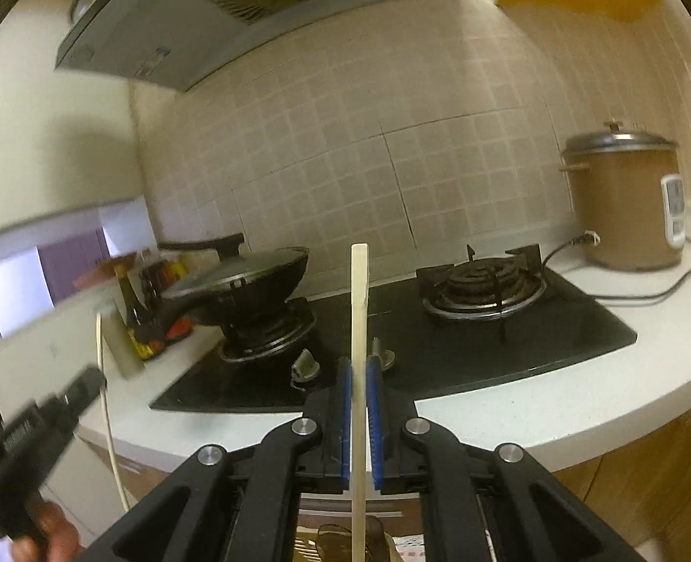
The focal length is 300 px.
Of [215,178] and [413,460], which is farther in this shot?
[215,178]

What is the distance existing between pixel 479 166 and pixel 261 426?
70.9 cm

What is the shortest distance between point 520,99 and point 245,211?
0.815m

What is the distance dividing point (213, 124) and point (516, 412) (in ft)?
3.211

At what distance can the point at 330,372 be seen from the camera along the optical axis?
381 millimetres

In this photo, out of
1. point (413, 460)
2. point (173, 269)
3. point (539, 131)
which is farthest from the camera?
point (173, 269)

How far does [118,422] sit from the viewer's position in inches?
15.47

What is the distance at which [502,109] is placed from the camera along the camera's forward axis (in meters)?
0.592

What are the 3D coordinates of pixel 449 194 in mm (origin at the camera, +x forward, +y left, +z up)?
(691, -254, 217)

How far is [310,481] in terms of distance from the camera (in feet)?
0.216

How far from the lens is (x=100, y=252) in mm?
1026

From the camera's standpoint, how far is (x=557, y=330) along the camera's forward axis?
0.296m

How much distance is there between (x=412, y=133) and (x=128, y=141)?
96.3 centimetres

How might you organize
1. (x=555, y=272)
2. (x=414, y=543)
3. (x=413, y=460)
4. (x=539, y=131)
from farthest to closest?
1. (x=539, y=131)
2. (x=555, y=272)
3. (x=414, y=543)
4. (x=413, y=460)

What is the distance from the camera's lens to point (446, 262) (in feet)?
2.429

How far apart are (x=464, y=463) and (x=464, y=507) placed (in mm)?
14

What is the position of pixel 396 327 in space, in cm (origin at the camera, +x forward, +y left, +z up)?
(45.8, -7.9, -7.2)

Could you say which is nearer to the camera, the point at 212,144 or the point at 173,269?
the point at 212,144

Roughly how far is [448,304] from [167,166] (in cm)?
95.3

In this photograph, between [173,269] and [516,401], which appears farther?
[173,269]

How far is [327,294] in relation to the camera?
77.0 centimetres

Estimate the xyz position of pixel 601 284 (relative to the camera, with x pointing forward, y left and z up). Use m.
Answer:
(0.353, -0.409, 0.000)

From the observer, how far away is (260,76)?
69.3cm
